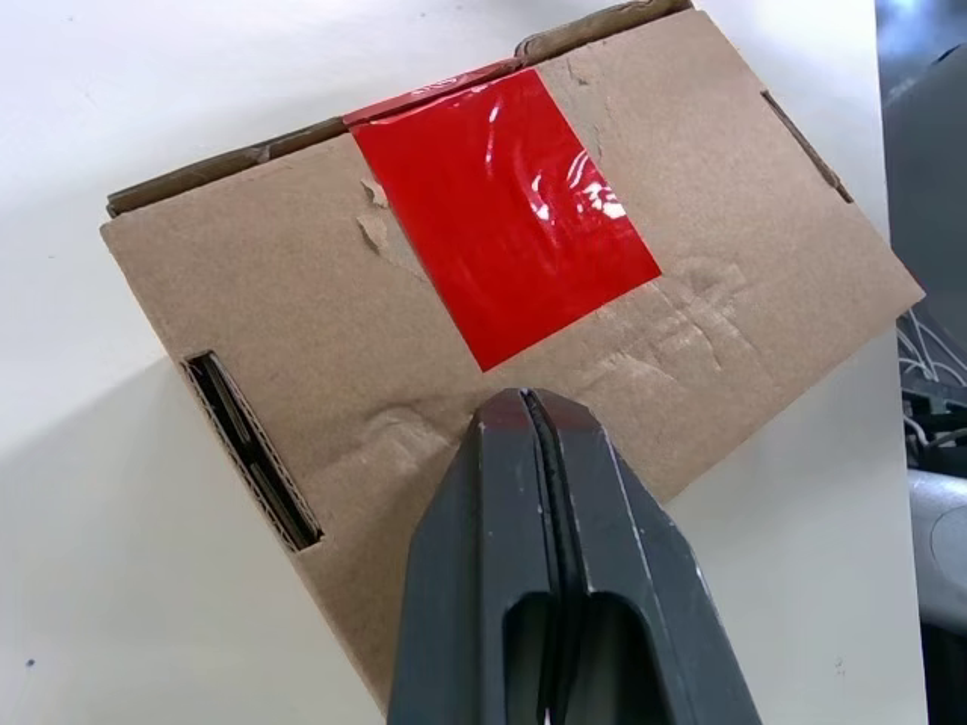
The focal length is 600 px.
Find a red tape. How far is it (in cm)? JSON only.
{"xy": [499, 210], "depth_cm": 10.7}
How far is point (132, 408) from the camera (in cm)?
13.7
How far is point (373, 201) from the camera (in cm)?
10.1
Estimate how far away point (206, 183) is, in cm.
9.6
